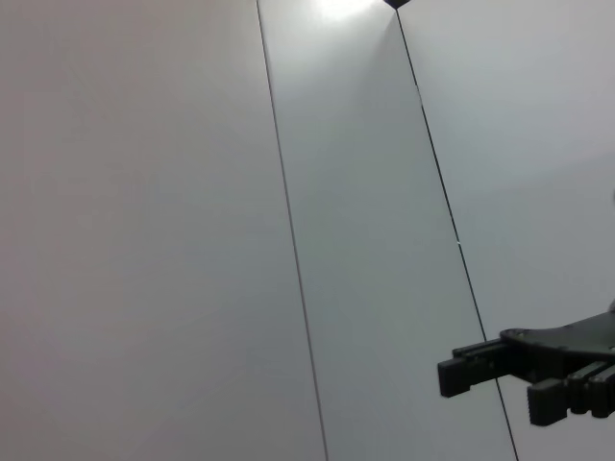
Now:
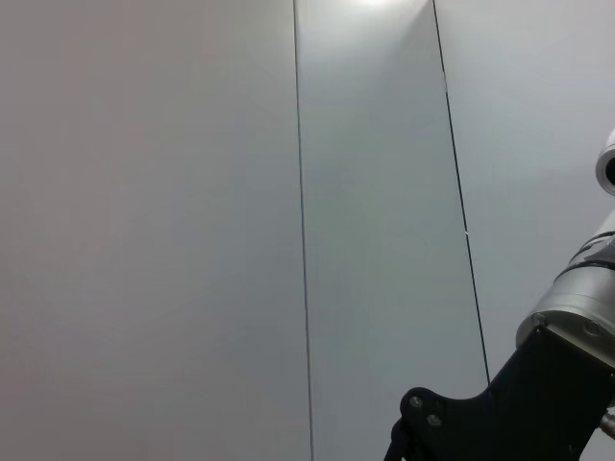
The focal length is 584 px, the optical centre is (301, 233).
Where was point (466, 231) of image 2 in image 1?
[458, 241]
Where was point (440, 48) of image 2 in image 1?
[410, 61]
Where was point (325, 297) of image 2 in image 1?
[326, 326]
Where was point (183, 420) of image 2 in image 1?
out of view
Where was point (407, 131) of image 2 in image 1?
[388, 147]
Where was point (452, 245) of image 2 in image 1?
[445, 257]
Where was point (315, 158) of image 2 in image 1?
[300, 185]
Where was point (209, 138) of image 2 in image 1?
[191, 177]
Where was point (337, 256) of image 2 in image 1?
[334, 283]
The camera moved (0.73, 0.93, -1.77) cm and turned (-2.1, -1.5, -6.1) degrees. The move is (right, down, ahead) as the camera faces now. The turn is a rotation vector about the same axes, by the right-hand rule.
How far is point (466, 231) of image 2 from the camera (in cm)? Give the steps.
In image 1: (458, 241)
Lens distortion: small
Corrected for the turn = (458, 241) rotated by (2.1, 1.5, 6.1) degrees = (474, 237)
Parallax in x = 474 − 466 = 8 px, too small to triangulate
Estimated depth ≈ 92.3 cm
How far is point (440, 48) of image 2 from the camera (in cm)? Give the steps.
In image 1: (410, 61)
Lens distortion: small
Corrected for the turn = (410, 61) rotated by (2.1, 1.5, 6.1) degrees = (446, 50)
Parallax in x = 446 − 440 = 6 px, too small to triangulate
Estimated depth ≈ 104.6 cm
